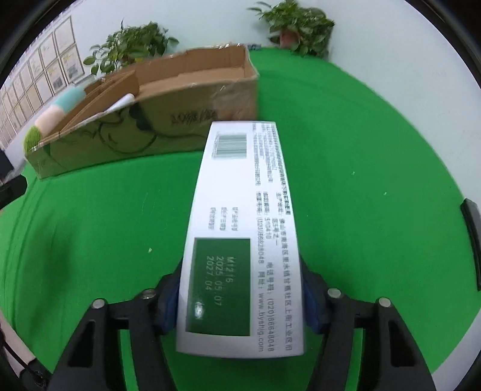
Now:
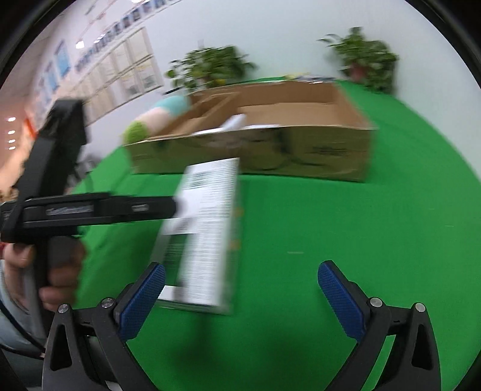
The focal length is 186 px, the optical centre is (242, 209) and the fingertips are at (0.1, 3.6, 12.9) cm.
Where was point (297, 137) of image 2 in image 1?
[153, 108]
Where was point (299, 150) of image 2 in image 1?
[161, 122]
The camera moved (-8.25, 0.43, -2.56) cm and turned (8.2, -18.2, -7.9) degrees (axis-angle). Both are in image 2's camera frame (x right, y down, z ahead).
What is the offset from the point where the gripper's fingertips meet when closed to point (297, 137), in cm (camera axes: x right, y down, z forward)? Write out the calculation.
In image 1: (153, 108)
Lens distortion: too large to triangulate
Depth ~ 19.5 cm
Right of the camera ~ 6.3 cm
Down from the camera ~ -8.3 cm
From the fingertips = (right, down, depth) - fingertips = (6.3, -8.3, 19.5) - (0.1, 3.6, 12.9) = (6.2, -11.9, 6.6) cm
Between the fingers? no
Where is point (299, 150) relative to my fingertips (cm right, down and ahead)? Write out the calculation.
In image 1: (161, 122)
Lens distortion: too large to triangulate
Depth ~ 20.6 cm
Right of the camera ~ 6.8 cm
Down from the camera ~ -7.0 cm
From the fingertips = (right, down, depth) - fingertips = (6.8, -7.0, 20.6) - (0.1, 3.6, 12.9) = (6.7, -10.6, 7.7) cm
Between the fingers? no
